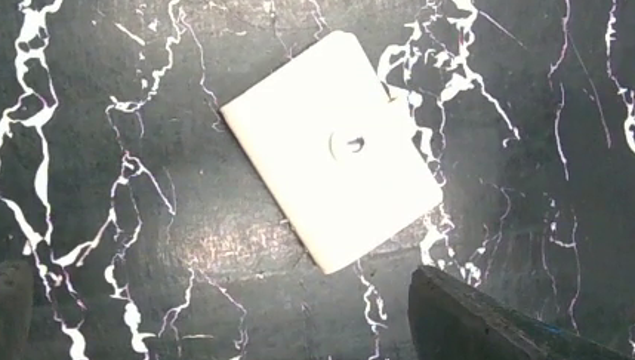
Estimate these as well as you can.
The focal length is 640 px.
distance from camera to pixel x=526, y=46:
14 inches.
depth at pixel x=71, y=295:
13 inches.
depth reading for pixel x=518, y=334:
4 inches.
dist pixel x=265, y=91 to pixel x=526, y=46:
6 inches.
